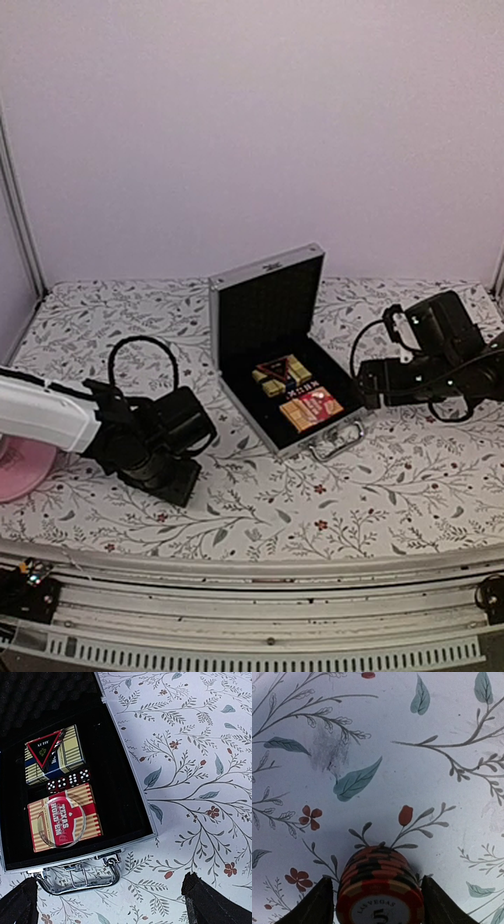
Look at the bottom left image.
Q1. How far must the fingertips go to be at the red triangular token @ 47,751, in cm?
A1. 19.6cm.

